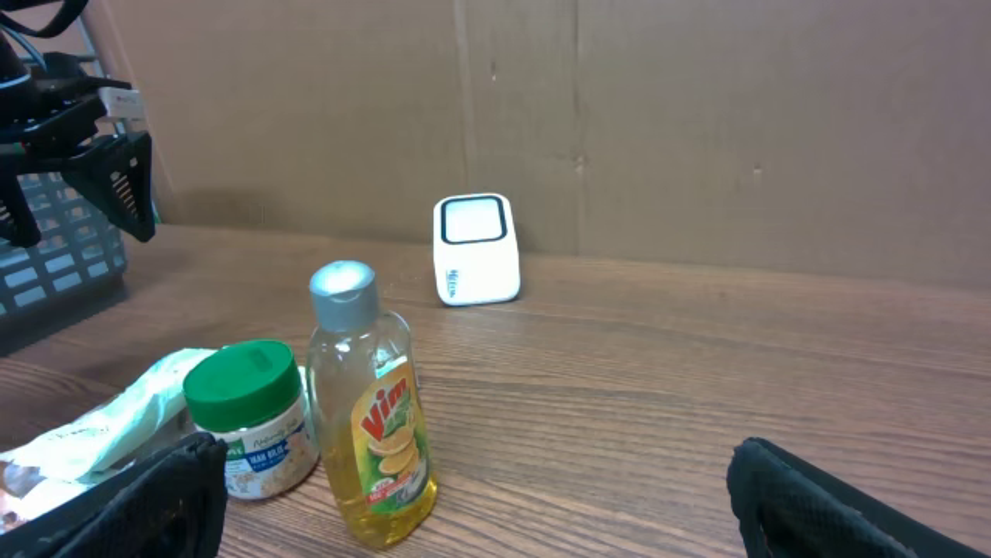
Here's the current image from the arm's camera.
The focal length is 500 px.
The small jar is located 25 centimetres from the end effector's fingertips.
